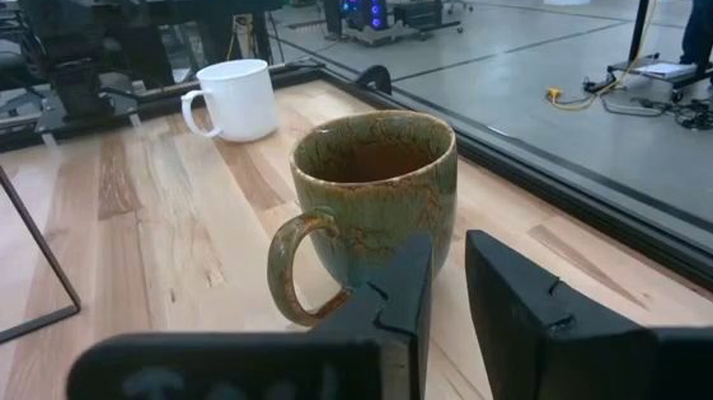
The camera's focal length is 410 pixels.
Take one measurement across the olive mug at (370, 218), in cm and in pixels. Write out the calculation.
True span ≈ 9.0 cm
Edge pixels: (300, 214), (452, 224)
Span in pixels = sqrt((452 - 300)^2 + (224 - 214)^2) = 152 px
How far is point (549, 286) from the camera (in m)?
0.072
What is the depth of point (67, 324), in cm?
28.7
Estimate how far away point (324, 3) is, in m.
5.486
